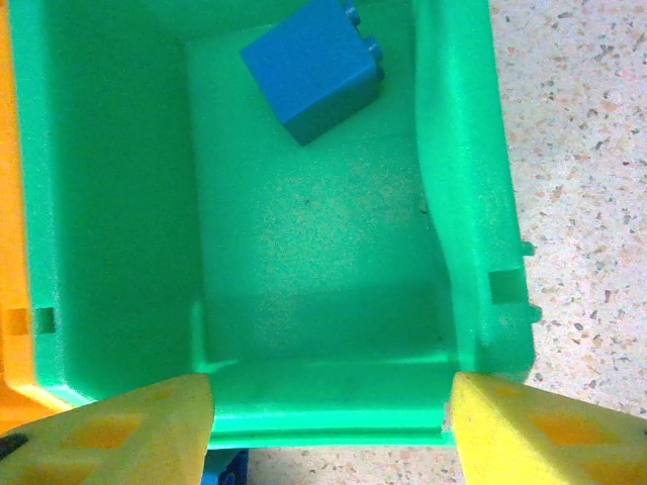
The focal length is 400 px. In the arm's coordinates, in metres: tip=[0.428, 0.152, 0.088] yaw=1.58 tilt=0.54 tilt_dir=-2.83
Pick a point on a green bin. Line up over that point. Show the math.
Green bin: at (331, 275)
Where the gripper would land: (360, 340)
Error right in the picture ~ -0.012 m
Error up in the picture ~ 0.027 m
Picture right, in the arm's axes = (cos(yaw), sin(yaw)) = (cos(1.58), sin(1.58)) = (-0.009, 1.000)
Picture up, in the arm's axes = (-sin(yaw), cos(yaw)) = (-1.000, -0.009)
Move = error right * picture right + error up * picture up = -0.012 * (-0.009, 1.000) + 0.027 * (-1.000, -0.009) = (-0.027, -0.012) m
New position = tip + move = (0.428, 0.152) + (-0.027, -0.012) = (0.401, 0.140) m
Distance to move = sqrt((-0.027)**2 + (-0.012)**2) = 0.030 m
Lined up before moving (within 0.02 m)? 0.030 >= 0.02, so no
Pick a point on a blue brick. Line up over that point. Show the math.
Blue brick: at (317, 73)
Where the gripper would land: (360, 340)
Error right in the picture ~ -0.009 m
Error up in the picture ~ 0.097 m
Picture right, in the arm's axes = (cos(yaw), sin(yaw)) = (cos(1.58), sin(1.58)) = (-0.009, 1.000)
Picture up, in the arm's axes = (-sin(yaw), cos(yaw)) = (-1.000, -0.009)
Move = error right * picture right + error up * picture up = -0.009 * (-0.009, 1.000) + 0.097 * (-1.000, -0.009) = (-0.097, -0.010) m
New position = tip + move = (0.428, 0.152) + (-0.097, -0.010) = (0.331, 0.142) m
Distance to move = sqrt((-0.097)**2 + (-0.010)**2) = 0.098 m
Lined up before moving (within 0.02 m)? 0.098 >= 0.02, so no
